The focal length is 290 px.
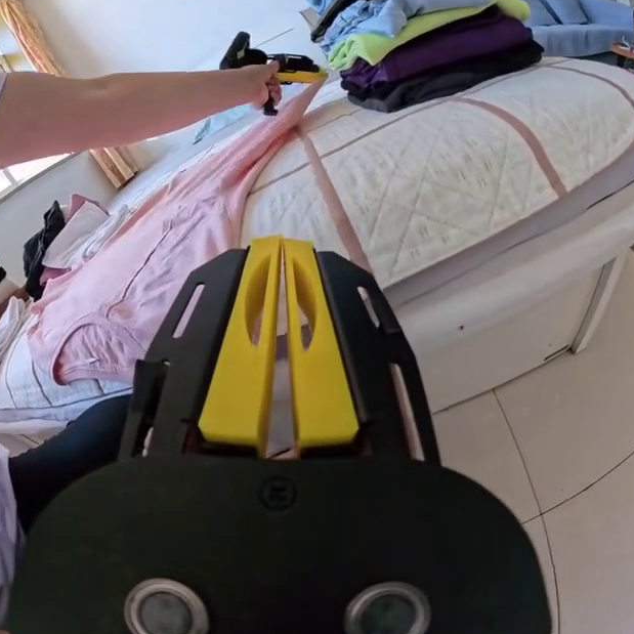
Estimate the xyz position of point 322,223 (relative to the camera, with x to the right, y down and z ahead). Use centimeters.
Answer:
(0.5, -7.9, 23.6)

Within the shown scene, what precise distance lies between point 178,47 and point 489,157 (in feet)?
8.64

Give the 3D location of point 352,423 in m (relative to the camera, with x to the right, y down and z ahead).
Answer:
(0.009, 0.025, 0.067)

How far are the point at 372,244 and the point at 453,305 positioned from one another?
0.331ft

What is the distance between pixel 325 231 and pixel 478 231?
0.420 feet

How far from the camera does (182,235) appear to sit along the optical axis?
12.37 inches

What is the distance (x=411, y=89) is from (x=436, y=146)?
181 millimetres

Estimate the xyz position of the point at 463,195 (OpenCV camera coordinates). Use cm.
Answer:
(12.2, -9.5, 20.5)

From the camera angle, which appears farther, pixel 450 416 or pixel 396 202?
pixel 450 416

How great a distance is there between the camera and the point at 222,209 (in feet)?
0.94

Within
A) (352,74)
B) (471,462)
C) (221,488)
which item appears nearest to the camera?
(221,488)

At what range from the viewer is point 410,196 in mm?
215

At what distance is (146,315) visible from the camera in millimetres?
273

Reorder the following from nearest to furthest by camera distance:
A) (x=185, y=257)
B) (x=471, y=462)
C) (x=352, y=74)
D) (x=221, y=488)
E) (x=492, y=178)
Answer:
(x=221, y=488) → (x=492, y=178) → (x=185, y=257) → (x=352, y=74) → (x=471, y=462)

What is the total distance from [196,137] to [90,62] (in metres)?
1.53

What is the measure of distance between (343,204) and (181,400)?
0.21 meters

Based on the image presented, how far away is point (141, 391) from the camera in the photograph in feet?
0.21

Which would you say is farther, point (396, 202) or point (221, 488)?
point (396, 202)

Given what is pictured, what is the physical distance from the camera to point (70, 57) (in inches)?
48.51

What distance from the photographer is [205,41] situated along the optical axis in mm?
1442

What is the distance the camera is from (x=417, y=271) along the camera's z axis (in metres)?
0.22

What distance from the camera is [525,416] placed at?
559 millimetres

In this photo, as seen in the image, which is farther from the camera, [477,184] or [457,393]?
[457,393]
